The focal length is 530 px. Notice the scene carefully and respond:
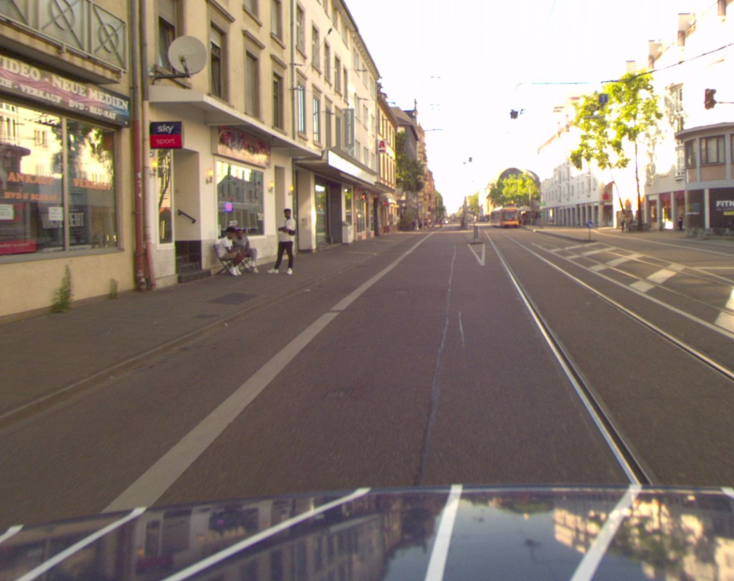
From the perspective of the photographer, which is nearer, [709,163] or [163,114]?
[163,114]

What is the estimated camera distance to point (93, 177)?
35.2 ft

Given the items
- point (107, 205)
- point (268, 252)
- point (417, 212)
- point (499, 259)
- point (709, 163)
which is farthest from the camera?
point (417, 212)

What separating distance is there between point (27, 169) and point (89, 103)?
142 cm

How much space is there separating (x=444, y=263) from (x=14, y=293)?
518 inches

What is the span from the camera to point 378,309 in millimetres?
10178

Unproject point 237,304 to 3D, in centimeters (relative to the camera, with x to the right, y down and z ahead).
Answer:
(-241, 21, 1118)

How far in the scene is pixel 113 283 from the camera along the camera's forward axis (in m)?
10.7

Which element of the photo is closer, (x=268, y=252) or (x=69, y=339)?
(x=69, y=339)

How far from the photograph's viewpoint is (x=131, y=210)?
10990 millimetres

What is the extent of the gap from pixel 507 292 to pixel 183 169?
8882 mm

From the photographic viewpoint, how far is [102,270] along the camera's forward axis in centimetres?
1036

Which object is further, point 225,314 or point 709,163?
point 709,163

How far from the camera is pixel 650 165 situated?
152 feet

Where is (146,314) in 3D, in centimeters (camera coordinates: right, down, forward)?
(-358, 33, 987)

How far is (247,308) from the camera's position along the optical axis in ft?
35.4

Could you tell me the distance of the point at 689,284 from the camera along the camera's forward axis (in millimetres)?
8292

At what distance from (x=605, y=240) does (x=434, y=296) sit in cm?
1082

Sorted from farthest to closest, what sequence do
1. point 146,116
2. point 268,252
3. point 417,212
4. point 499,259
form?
point 417,212, point 268,252, point 499,259, point 146,116

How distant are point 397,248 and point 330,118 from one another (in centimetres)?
807

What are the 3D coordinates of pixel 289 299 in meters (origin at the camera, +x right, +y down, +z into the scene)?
(-1.57, 0.14, 12.20)

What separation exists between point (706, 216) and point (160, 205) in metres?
29.2

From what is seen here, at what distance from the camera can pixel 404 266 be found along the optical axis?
62.0 feet
